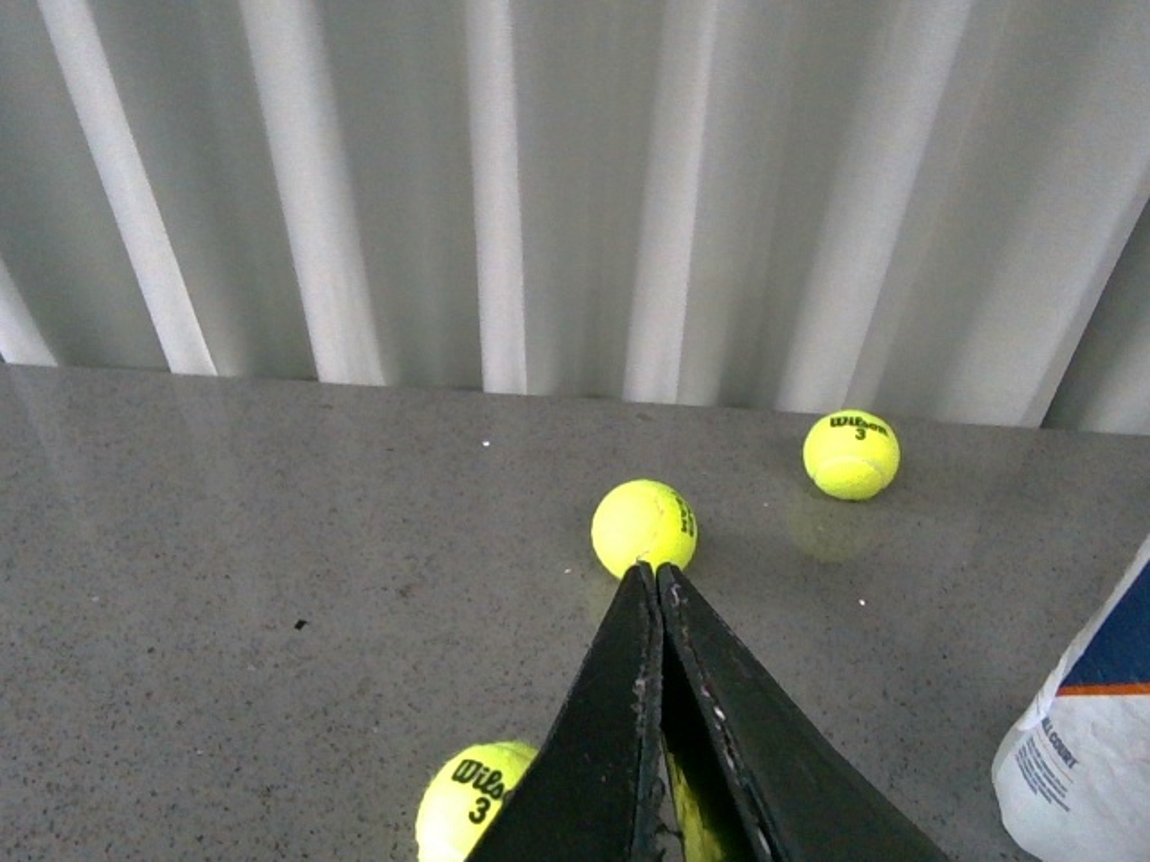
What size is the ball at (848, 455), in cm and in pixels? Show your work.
Physical size ≈ 6.8 cm
Edge pixels: (804, 455), (899, 455)
Size in pixels = 899 − 804 = 95 px
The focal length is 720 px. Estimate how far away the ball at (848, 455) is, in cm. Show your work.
Depth = focal length × physical size / size in pixels = 720 × 6.8 / 95 = 51.5 cm
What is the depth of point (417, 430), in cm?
61.4
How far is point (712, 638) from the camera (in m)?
0.08
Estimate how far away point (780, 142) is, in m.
0.54
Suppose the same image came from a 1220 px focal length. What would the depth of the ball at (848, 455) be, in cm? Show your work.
Depth = focal length × physical size / size in pixels = 1220 × 6.8 / 95 = 87.3 cm
